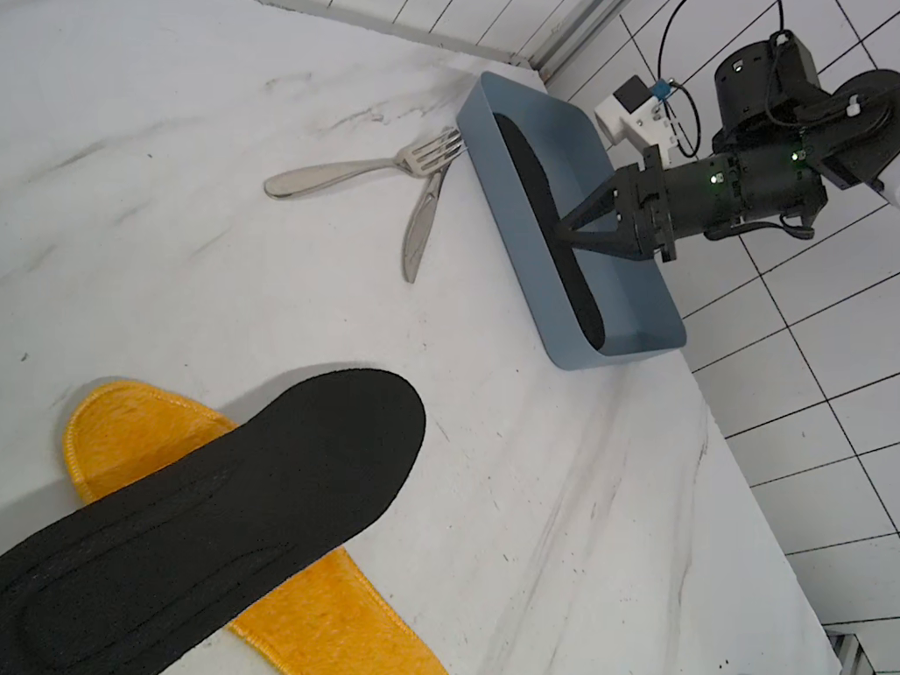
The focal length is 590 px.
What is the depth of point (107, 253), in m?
0.29
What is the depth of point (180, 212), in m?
0.33
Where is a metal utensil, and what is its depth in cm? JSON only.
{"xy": [422, 158], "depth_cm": 48.4}
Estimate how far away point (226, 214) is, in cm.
34.4
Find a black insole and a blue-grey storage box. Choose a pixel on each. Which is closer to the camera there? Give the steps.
Black insole: pixel (72, 621), depth ~ 21.6 cm
Blue-grey storage box: pixel (626, 284), depth ~ 59.7 cm
Comparison: 21.6 < 59.7
Closer to the camera: black insole
